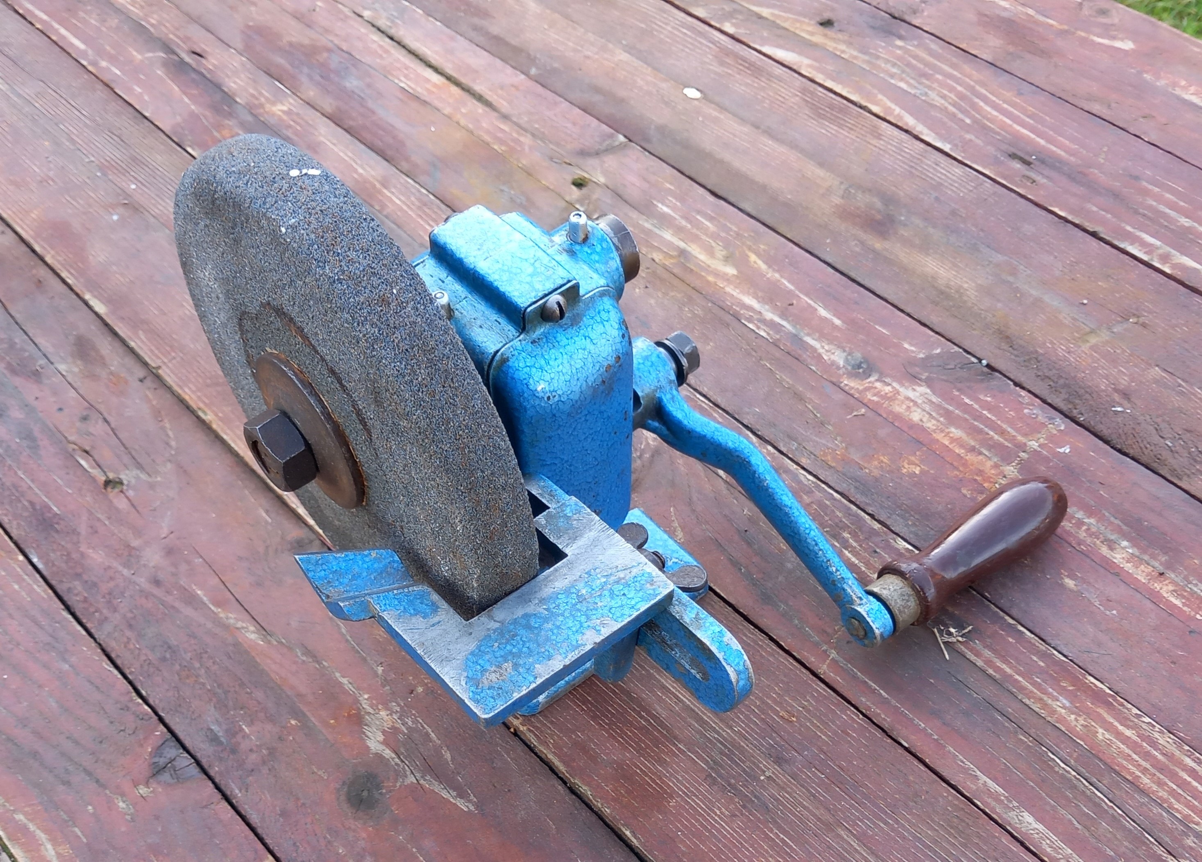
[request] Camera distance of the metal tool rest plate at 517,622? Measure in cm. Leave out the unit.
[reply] 41.1
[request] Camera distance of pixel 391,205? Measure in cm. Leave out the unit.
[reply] 69.3
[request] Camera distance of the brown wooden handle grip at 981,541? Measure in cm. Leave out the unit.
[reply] 54.2
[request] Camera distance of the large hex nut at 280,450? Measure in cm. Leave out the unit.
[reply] 42.9
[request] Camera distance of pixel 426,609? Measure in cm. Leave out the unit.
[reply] 41.9
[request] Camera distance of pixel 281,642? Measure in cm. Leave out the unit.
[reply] 54.6
